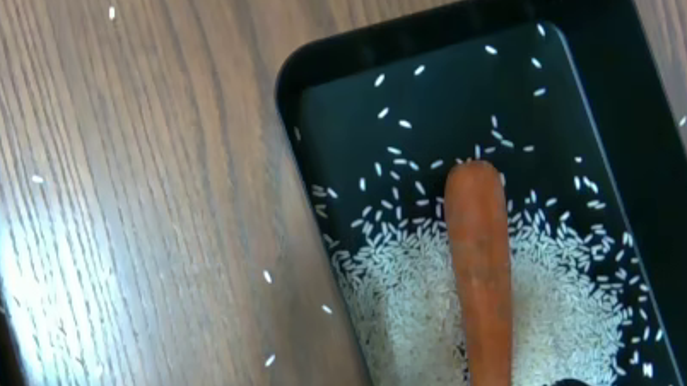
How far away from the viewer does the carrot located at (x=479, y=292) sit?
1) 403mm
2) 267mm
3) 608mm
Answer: 2
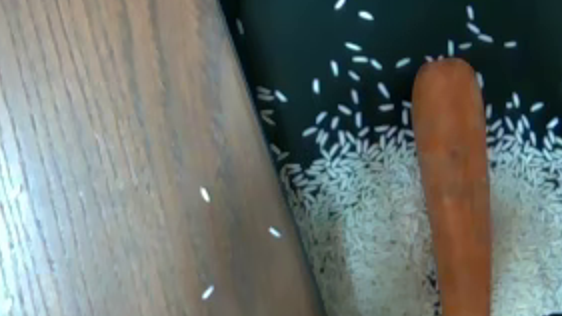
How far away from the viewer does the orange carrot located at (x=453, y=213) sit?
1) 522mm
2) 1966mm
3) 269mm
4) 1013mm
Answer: 3
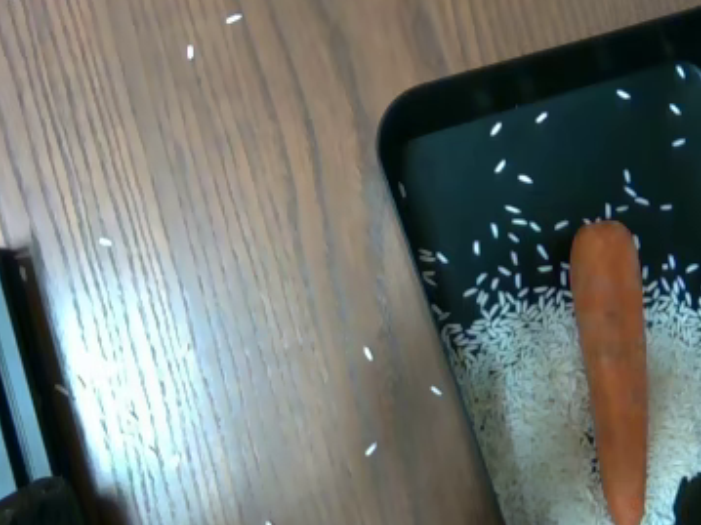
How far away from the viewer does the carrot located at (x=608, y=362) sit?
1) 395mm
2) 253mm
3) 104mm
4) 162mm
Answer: 2
